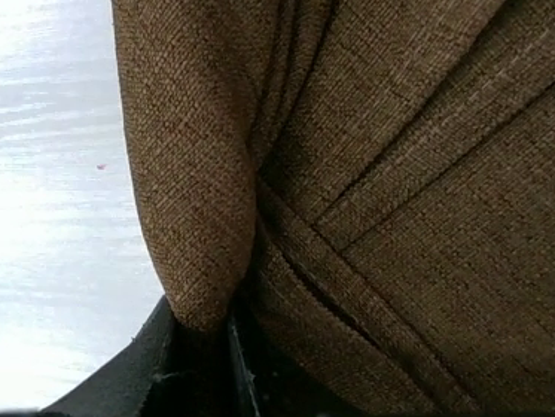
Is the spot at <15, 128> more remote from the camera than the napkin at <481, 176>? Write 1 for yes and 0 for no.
1
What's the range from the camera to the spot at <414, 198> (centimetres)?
Approximately 13.1 centimetres.
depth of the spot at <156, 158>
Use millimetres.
I'd estimate 119 millimetres.
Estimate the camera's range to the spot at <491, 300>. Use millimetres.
About 129 millimetres.
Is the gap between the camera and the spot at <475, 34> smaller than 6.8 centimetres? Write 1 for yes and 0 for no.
0
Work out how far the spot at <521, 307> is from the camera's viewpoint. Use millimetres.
Depth: 127 millimetres.
